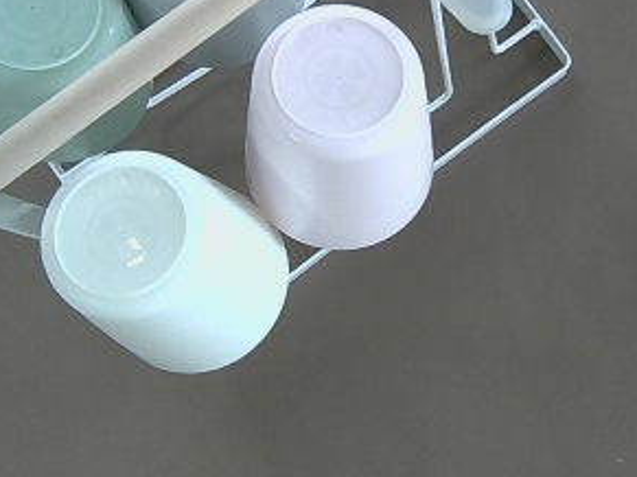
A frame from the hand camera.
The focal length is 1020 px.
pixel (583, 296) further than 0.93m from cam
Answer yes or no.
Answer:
no
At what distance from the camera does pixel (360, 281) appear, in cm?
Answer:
About 49cm from the camera.
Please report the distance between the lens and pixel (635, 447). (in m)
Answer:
Roughly 0.47m from the viewpoint.
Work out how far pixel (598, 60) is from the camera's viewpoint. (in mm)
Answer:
The camera is 484mm from pixel (598, 60).
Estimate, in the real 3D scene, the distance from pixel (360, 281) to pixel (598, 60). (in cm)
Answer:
roughly 16cm
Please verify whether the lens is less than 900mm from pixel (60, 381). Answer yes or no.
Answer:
yes
